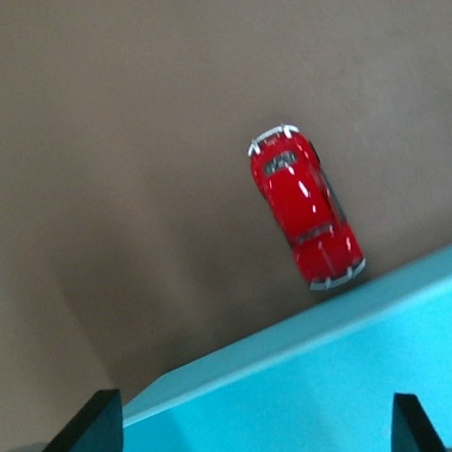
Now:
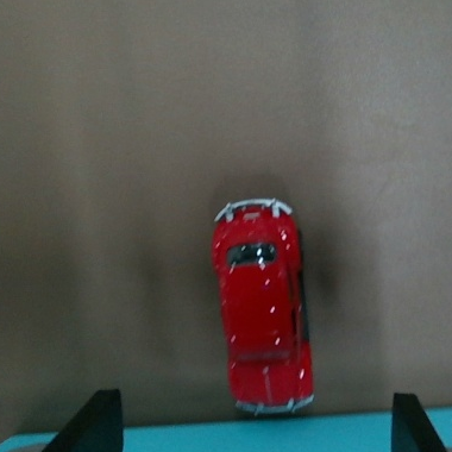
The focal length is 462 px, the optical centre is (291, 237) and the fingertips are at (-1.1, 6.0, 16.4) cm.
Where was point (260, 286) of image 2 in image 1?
[294, 186]
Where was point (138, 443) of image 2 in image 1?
[246, 351]
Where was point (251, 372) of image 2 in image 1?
[311, 252]
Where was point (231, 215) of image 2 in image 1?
[257, 147]
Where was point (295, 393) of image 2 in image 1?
[349, 259]
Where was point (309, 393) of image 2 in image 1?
[360, 256]
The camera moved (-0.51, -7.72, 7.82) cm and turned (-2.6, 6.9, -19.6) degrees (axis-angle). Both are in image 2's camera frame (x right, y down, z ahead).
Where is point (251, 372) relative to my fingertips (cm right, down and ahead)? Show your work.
Match in image 1: (311, 252)
Lens distortion: small
Corrected for the turn = (311, 252) rotated by (2.6, -6.9, 19.6) degrees = (254, 228)
Shift in y = 228 - 372 = -144 px
Pixels from centre = 228 - 237 = -9 px
Depth = (focal length * move down - pixels from centre * move ahead) / shift = (462 * (-7.72) - (-9) * 7.82) / (-144) = (-3566.64 - (-70.38)) / (-144) = -3496.26 / (-144) = 24.3 cm
Right of the camera = (x - centre x) * depth / focal length = (251 - 291) * 24.3 / 462 = -2.1 cm
Down from the camera = (y - centre y) * depth / focal length = (372 - 237) * 24.3 / 462 = 7.1 cm
Offset = (right, down, depth) - fingertips = (-2.1, 7.1, 24.3) - (-1.1, 6.0, 16.4) = (-1.0, 1.1, 7.9) cm
Would closing now pinch that exact spot? no
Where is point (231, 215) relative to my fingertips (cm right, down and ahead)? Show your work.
Match in image 1: (257, 147)
Lens distortion: small
Corrected for the turn = (257, 147) rotated by (2.6, -6.9, 19.6) degrees = (238, 108)
Shift in y = 108 - 215 = -107 px
Pixels from centre = 108 - 237 = -129 px
Depth = (focal length * move down - pixels from centre * move ahead) / shift = (462 * (-7.72) - (-129) * 7.82) / (-107) = (-3566.64 - (-1008.78)) / (-107) = -2557.86 / (-107) = 23.9 cm
Right of the camera = (x - centre x) * depth / focal length = (231 - 291) * 23.9 / 462 = -3.1 cm
Down from the camera = (y - centre y) * depth / focal length = (215 - 237) * 23.9 / 462 = -1.1 cm
Offset = (right, down, depth) - fingertips = (-3.1, -1.1, 23.9) - (-1.1, 6.0, 16.4) = (-2.0, -7.1, 7.5) cm
Would closing now pinch that exact spot? no
